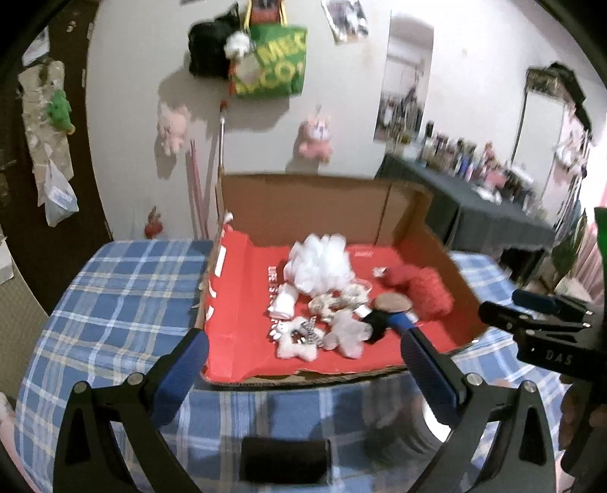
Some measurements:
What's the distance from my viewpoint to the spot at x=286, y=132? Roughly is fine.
1.13 metres from the camera.
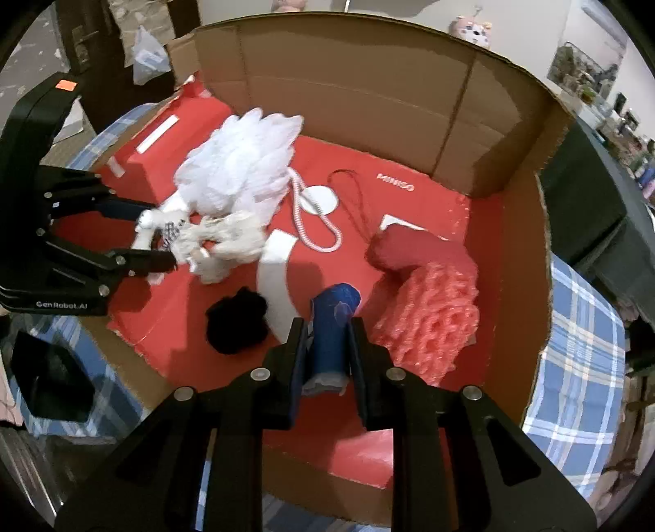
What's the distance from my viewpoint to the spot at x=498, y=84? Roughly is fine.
0.12 metres from the camera.
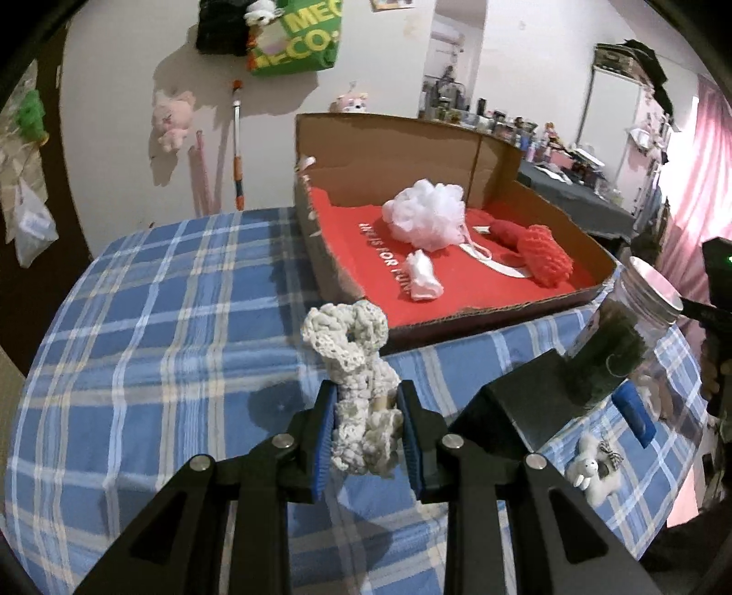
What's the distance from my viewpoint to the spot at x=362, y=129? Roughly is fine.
0.30 metres from the camera.
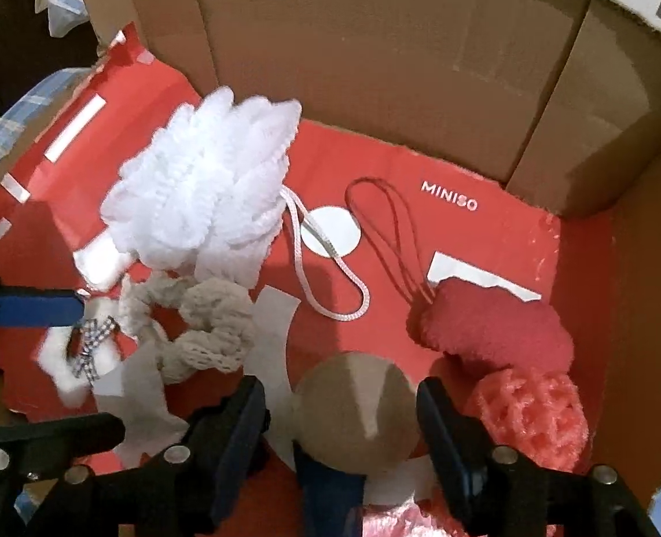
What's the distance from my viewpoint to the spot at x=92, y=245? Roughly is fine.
0.17 metres from the camera.
